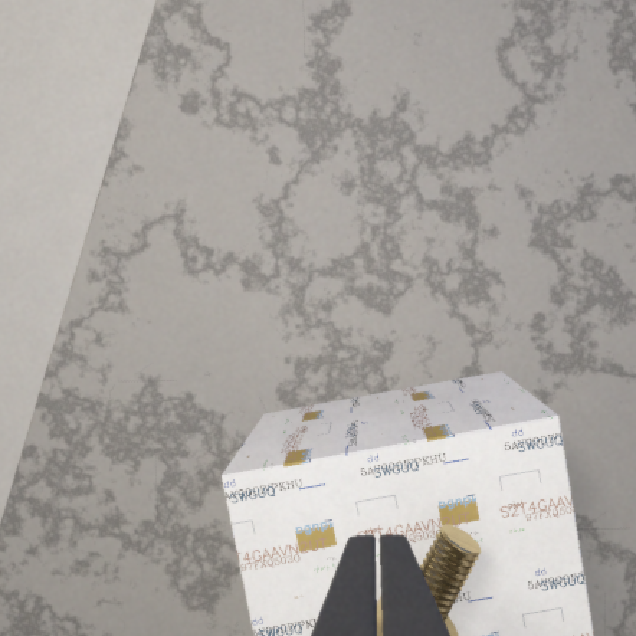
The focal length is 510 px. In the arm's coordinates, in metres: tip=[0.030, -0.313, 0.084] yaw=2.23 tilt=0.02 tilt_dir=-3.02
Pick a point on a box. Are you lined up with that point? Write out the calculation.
Box: at (412, 488)
Going straight down, the gripper lands at: (371, 385)
Offset right in the image: about 0.014 m
Offset up in the image: about -0.020 m
Image right, in the arm's axes = (cos(yaw), sin(yaw)) = (cos(2.23), sin(2.23)) = (-0.612, 0.790)
Image up, in the arm's axes = (-sin(yaw), cos(yaw)) = (-0.790, -0.612)
Move = offset right * image right + offset up * image up = 0.014 * (-0.612, 0.790) + (-0.020) * (-0.790, -0.612) = (0.007, 0.023) m
Target = tip + move = (0.030, -0.313) + (0.007, 0.023) = (0.037, -0.290) m
Length of the move = sqrt(0.007^2 + 0.023^2) = 0.024 m
Lined up (within 0.02 m)? 0.024 >= 0.02, so no
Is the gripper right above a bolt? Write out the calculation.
Bolt: at (445, 571)
Going straight down, the gripper lands at: (371, 385)
Offset right in the image: about 0.023 m
Offset up in the image: about -0.039 m
Image right, in the arm's axes = (cos(yaw), sin(yaw)) = (cos(2.23), sin(2.23)) = (-0.612, 0.790)
Image up, in the arm's axes = (-sin(yaw), cos(yaw)) = (-0.790, -0.612)
Move = offset right * image right + offset up * image up = 0.023 * (-0.612, 0.790) + (-0.039) * (-0.790, -0.612) = (0.017, 0.042) m
Target = tip + move = (0.030, -0.313) + (0.017, 0.042) = (0.047, -0.271) m
Length of the move = sqrt(0.017^2 + 0.042^2) = 0.045 m
Lined up (within 0.02 m)? 0.045 >= 0.02, so no
